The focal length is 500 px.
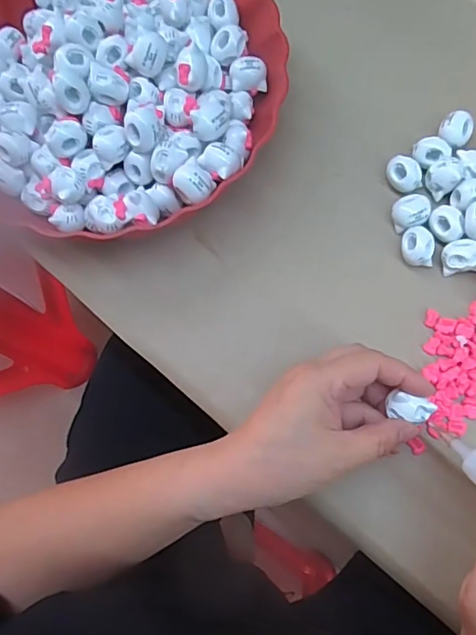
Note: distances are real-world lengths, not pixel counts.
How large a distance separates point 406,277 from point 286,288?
0.273 feet

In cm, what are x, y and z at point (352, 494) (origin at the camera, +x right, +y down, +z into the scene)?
(7.3, 11.3, 31.0)

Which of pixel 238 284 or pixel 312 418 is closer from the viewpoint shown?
pixel 312 418

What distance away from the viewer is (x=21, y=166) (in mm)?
358

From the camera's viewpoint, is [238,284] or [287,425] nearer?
[287,425]

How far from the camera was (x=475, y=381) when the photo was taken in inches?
12.53

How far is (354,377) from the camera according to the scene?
0.891ft

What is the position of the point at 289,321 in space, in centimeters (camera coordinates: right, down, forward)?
(3.5, 0.3, 34.1)

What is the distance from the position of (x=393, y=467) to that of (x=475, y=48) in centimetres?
32.9

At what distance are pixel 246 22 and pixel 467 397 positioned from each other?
12.11 inches

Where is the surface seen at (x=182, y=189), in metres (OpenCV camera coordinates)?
(-0.035, -0.080, 0.326)

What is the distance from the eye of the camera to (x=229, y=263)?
357 mm

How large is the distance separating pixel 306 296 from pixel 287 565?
24.71 inches

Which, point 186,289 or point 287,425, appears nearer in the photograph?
point 287,425

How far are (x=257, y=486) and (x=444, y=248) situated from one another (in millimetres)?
204

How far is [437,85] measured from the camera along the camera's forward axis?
15.68 inches

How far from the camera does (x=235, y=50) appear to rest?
0.36m

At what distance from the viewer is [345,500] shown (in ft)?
1.02

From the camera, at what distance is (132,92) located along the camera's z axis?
351 mm

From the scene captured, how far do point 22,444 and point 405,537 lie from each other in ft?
3.69

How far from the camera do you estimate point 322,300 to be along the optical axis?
34.6 cm
